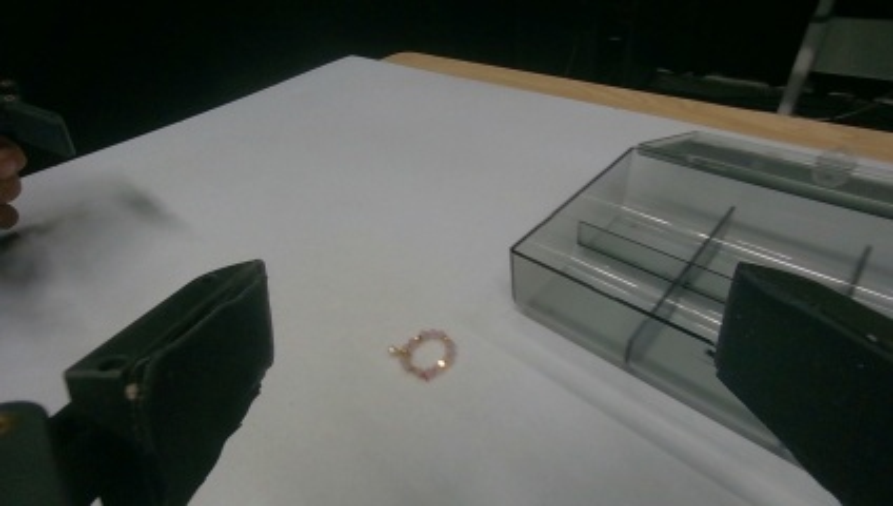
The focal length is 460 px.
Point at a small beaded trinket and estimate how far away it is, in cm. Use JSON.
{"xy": [426, 336], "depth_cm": 23.5}
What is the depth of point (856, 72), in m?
1.256
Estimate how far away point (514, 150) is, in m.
0.379
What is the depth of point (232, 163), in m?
0.418
